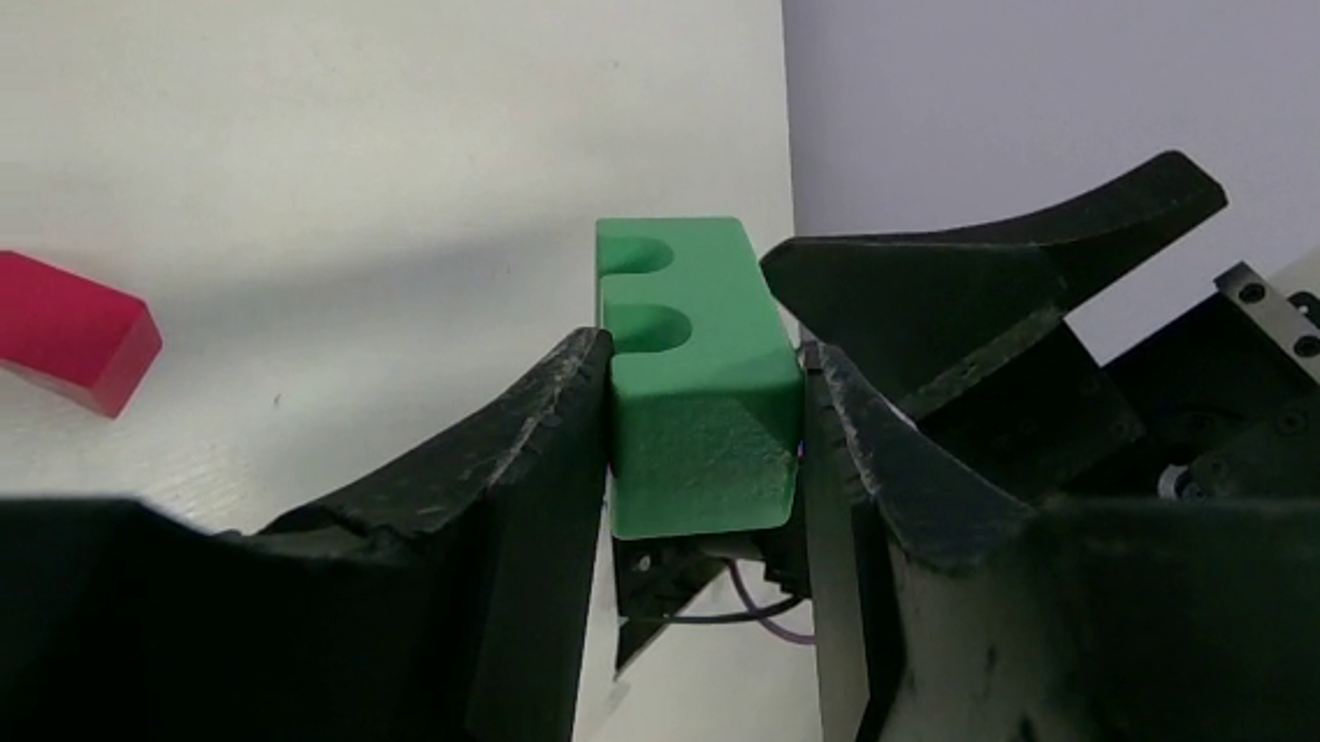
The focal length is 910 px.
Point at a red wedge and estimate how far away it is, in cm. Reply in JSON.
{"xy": [70, 332], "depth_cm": 26.5}
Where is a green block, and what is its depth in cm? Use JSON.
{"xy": [692, 386], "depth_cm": 13.5}
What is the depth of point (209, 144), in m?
0.325
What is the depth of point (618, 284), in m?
0.164
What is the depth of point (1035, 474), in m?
0.222
